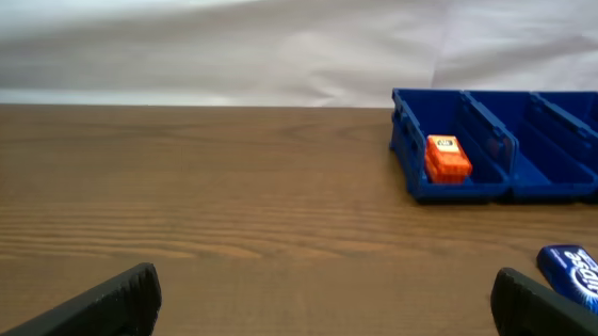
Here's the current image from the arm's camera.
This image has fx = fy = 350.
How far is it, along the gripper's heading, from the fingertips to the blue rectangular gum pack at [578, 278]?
Approximately 0.15 m.
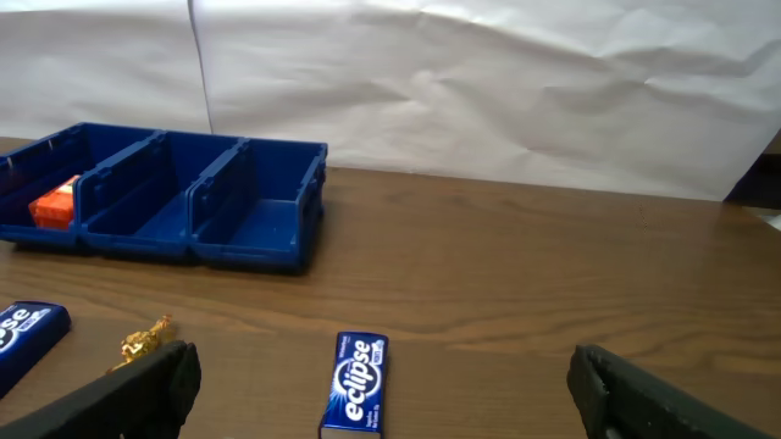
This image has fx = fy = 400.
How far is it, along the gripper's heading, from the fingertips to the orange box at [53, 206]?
Approximately 0.26 m.
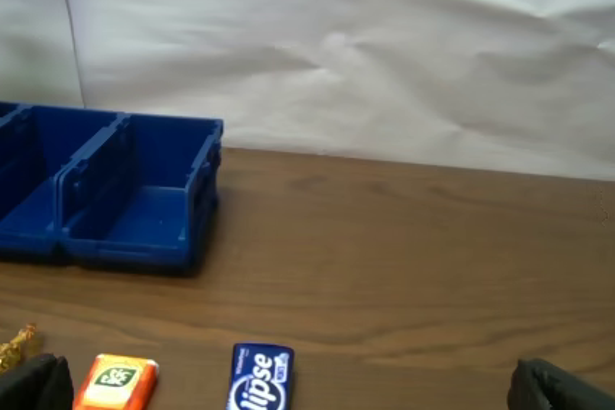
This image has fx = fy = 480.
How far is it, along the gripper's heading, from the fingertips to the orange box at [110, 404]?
Approximately 0.10 m.
